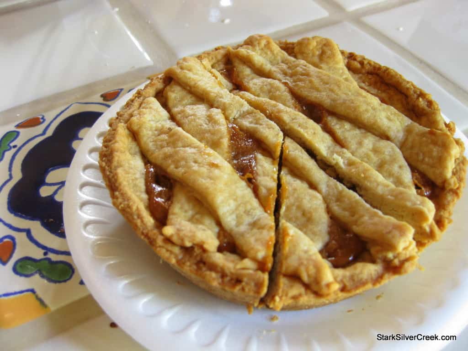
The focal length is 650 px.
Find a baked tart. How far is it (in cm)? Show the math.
Position in the image: (284, 172)
Edges: (99, 161), (464, 183)
Size in the image = √((464 − 99)² + (183 − 161)²) = 366 px
Actual size ≈ 14.5 cm
Distance = focal length × actual size / size in the image = 650 × 14.5 / 366 = 25.8 cm
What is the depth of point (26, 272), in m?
0.269
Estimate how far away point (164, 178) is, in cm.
26.0
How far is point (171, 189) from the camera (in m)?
0.256
